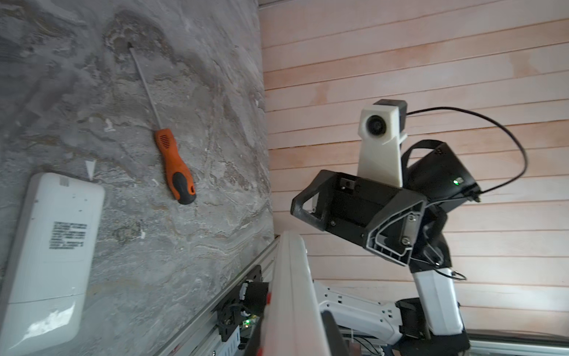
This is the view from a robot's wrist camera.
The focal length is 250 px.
Taking depth into account, the spot at pixel (109, 239) and the spot at pixel (76, 160) are 8cm apart.
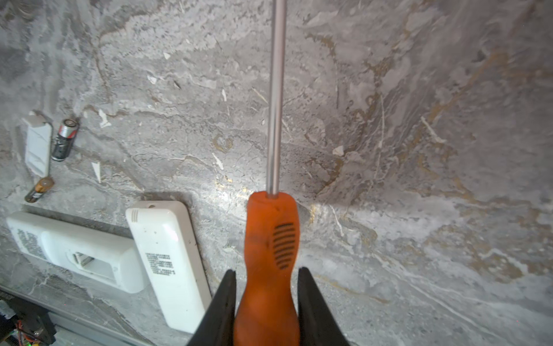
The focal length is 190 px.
Taking depth into account, the spot at pixel (391, 153) and the spot at pixel (101, 314) are 38cm apart.
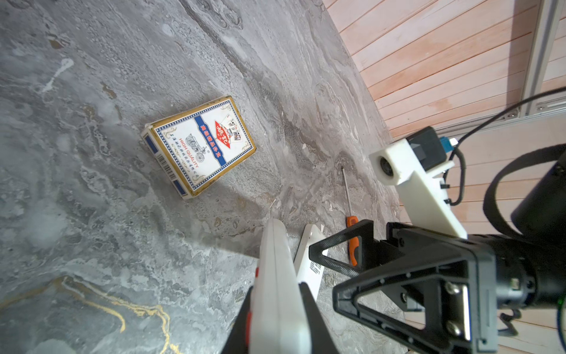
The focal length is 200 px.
Taking depth into account, the spot at pixel (67, 102) and the spot at pixel (242, 245) are 17cm apart.
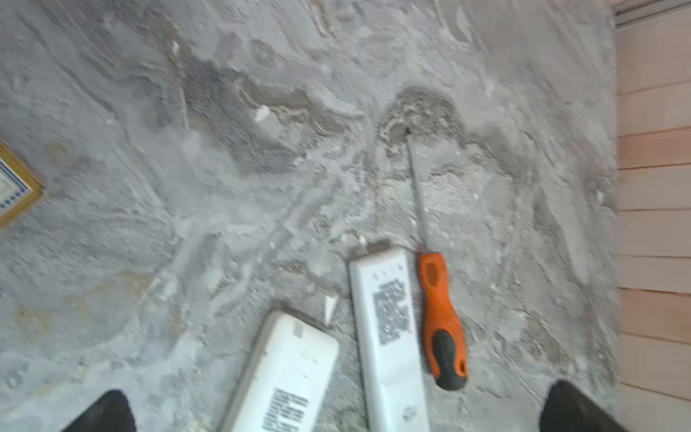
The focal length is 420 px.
Taking depth into account, the spot at pixel (326, 108) and the spot at pixel (452, 409) are 27cm apart.
